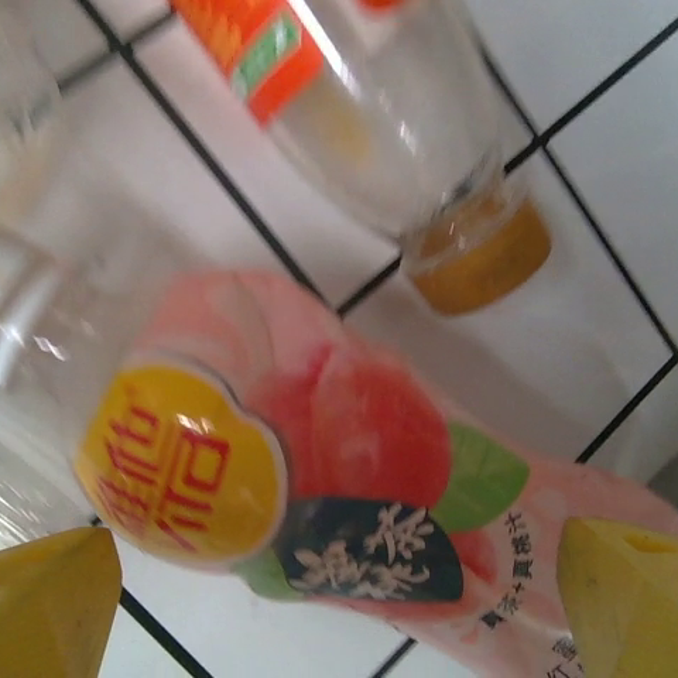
- How far apart sideways are the gripper tips and the pink peach bottle at pixel <352, 452>, and in what direction? Answer in centimeters.
- right by 0.4 centimeters
